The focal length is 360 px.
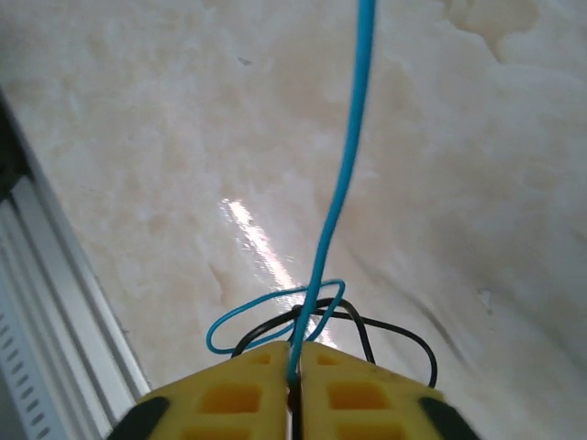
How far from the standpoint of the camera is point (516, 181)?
156 mm

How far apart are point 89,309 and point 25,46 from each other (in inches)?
8.78

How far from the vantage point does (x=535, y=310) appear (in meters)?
0.15

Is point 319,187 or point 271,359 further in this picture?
point 319,187

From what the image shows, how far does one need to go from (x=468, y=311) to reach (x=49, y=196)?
0.30 meters

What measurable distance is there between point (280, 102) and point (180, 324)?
5.77 inches

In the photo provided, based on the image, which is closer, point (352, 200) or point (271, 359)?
point (271, 359)

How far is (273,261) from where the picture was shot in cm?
20.0

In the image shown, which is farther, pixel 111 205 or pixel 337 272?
pixel 111 205

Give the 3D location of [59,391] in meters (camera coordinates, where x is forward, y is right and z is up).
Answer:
(0.263, -0.173, -0.124)

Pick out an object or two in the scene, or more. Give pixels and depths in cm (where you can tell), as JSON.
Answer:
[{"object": "black cable", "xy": [396, 328]}, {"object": "blue cable", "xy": [348, 166]}, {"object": "table", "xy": [138, 137], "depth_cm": 24.2}]

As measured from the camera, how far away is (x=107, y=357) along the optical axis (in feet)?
0.81

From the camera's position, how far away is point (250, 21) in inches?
8.30

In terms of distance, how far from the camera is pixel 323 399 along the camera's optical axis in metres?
0.07

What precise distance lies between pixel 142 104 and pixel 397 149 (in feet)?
0.56

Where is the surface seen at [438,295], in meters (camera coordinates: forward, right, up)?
(0.167, 0.067, -0.033)

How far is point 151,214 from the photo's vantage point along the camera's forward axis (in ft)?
0.77

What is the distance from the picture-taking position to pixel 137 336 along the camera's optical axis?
0.24 meters
